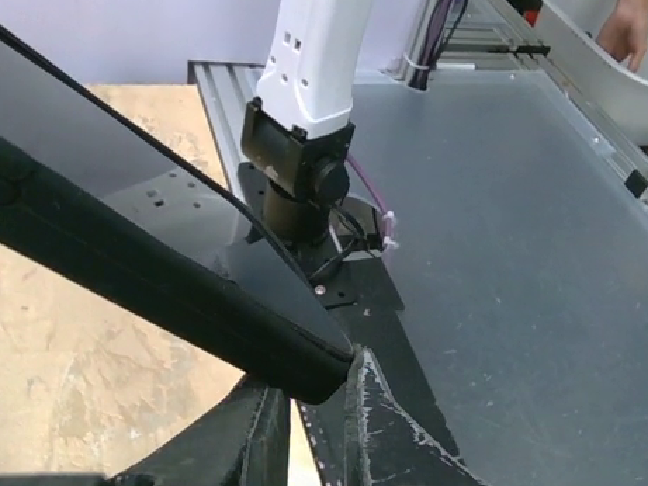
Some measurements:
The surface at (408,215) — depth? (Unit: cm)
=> 65.5cm.
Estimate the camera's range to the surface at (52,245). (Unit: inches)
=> 3.1in.
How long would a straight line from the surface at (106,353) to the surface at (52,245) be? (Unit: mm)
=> 432mm.
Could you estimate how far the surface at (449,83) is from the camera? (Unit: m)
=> 0.876m.
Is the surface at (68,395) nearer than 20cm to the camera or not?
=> No.
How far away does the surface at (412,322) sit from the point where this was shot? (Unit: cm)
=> 55.0cm.
